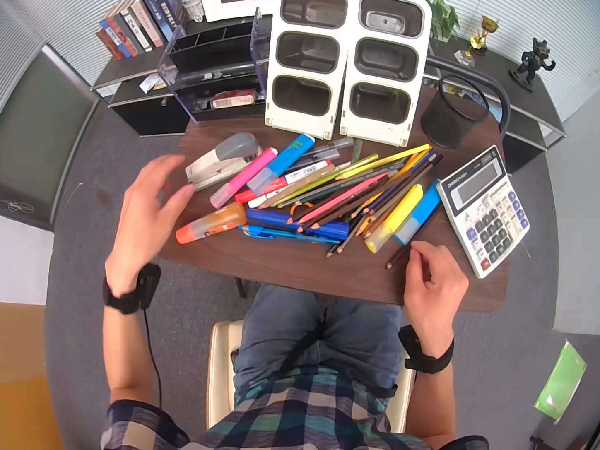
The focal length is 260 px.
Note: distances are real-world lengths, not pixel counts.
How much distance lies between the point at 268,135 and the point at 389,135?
182 mm

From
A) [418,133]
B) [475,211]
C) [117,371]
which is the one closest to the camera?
[117,371]

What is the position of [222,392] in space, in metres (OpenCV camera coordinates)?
(-0.202, 0.449, 0.549)

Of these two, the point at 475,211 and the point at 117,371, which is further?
the point at 475,211

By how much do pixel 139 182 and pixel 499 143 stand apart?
23.35 inches

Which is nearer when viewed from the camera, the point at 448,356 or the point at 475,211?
the point at 448,356

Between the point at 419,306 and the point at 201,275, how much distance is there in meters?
1.03

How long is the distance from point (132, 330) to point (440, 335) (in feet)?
1.31

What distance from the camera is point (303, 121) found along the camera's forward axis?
35.0 centimetres

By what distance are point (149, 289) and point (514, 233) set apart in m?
0.57

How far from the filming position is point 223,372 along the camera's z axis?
22.36 inches

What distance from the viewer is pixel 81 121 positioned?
4.498 feet

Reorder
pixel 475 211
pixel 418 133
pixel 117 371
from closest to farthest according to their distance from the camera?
pixel 117 371 → pixel 475 211 → pixel 418 133

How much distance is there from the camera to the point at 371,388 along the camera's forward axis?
435 mm

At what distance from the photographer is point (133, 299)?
26.4 cm

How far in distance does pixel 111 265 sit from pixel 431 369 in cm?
43.4

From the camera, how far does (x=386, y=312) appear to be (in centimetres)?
50.5

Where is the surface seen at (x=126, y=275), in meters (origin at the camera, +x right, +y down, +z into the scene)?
(-0.199, 0.058, 0.239)

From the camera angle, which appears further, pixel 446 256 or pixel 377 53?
pixel 377 53

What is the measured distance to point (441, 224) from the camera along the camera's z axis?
0.33m

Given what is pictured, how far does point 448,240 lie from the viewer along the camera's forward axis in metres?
0.33

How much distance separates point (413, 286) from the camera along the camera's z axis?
0.934ft

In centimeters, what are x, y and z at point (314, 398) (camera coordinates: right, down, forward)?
(2.5, 26.5, 32.2)
